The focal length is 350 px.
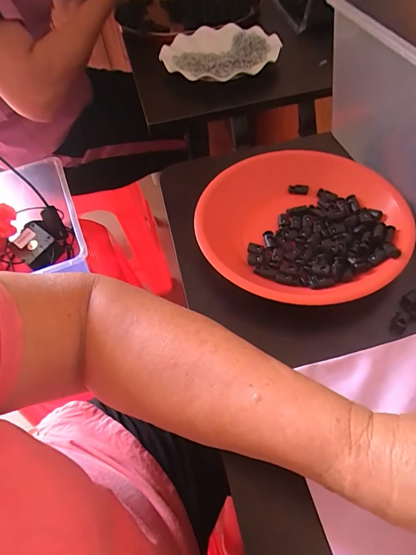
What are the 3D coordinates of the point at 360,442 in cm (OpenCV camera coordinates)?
(7.1, 7.7, 16.5)

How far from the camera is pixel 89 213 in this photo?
959 millimetres

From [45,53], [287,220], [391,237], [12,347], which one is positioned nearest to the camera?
[12,347]

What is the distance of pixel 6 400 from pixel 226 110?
0.457 meters

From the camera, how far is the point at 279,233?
0.341 m

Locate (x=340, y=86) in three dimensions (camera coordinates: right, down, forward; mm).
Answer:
(156, -225, 415)

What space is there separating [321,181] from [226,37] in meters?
0.414

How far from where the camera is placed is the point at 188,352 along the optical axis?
22.3cm

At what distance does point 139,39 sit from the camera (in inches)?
27.49

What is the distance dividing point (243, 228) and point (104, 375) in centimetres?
19.6

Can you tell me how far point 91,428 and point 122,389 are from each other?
217 millimetres

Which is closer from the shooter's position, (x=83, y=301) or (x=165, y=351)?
(x=165, y=351)

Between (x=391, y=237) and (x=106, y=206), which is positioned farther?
(x=106, y=206)

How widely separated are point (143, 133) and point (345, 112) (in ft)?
1.821

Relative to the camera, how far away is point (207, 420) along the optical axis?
20.6cm

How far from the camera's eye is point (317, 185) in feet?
1.255

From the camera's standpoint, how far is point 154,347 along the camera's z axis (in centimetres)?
23.0

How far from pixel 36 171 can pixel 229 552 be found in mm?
881

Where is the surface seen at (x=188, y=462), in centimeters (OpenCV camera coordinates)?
(-2.3, 22.0, 41.9)

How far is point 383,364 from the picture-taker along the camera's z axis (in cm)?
26.6

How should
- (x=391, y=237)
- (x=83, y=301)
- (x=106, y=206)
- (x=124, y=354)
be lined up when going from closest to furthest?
(x=124, y=354) < (x=83, y=301) < (x=391, y=237) < (x=106, y=206)

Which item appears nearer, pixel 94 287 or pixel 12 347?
pixel 12 347

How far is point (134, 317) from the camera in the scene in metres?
0.248
